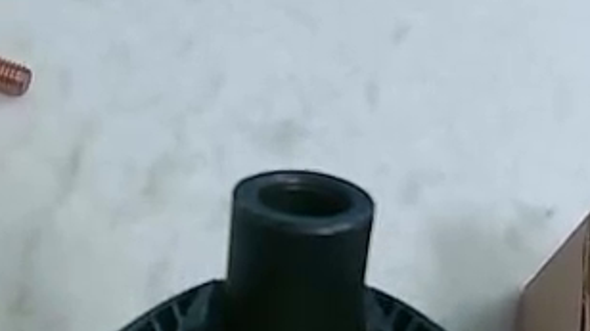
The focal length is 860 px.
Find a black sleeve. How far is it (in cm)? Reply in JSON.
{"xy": [301, 249], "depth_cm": 11.8}
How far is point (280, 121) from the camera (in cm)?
27.7
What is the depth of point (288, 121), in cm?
27.7
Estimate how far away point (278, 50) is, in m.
0.294
